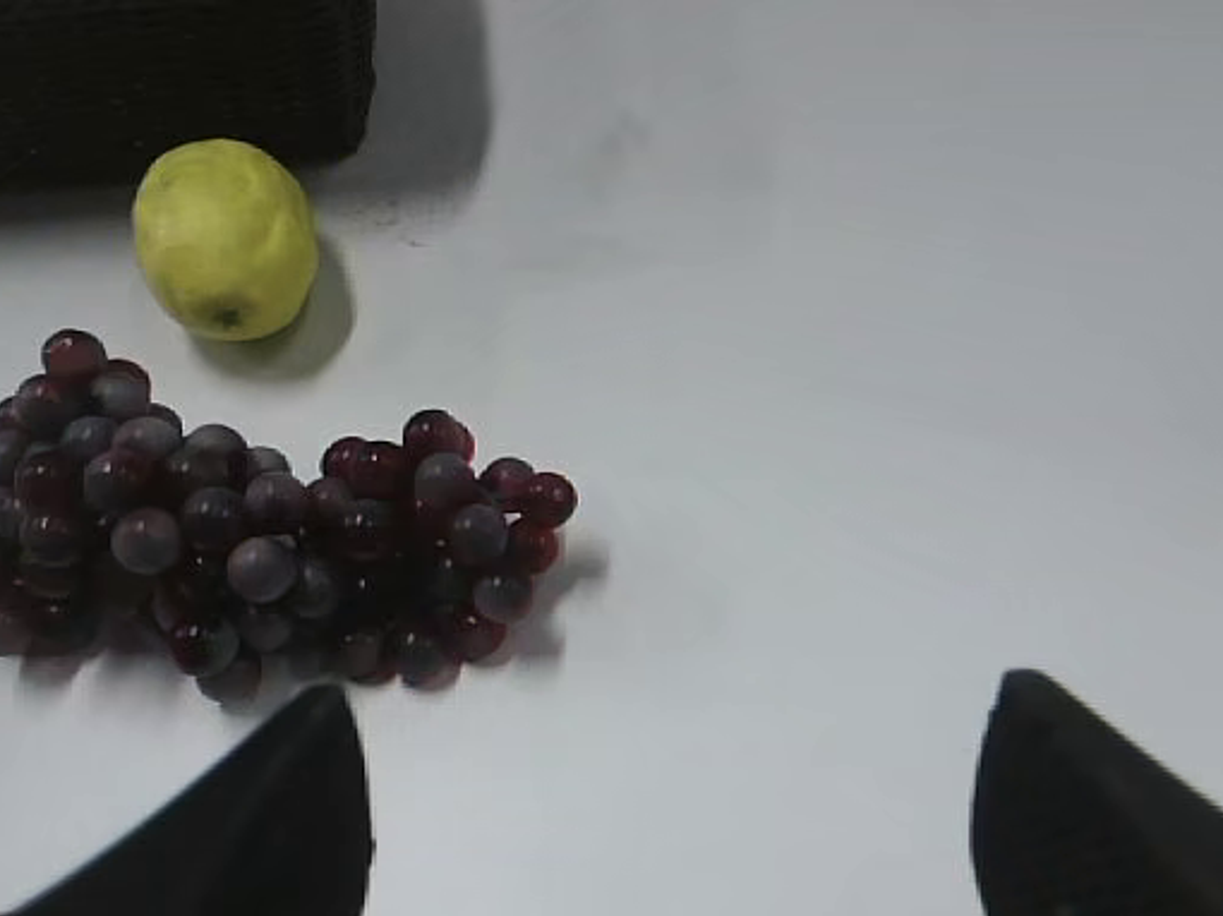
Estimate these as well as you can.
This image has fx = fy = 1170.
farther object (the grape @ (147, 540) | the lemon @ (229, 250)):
lemon
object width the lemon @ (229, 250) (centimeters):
6
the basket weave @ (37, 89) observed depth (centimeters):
45
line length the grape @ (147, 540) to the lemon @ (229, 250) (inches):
5
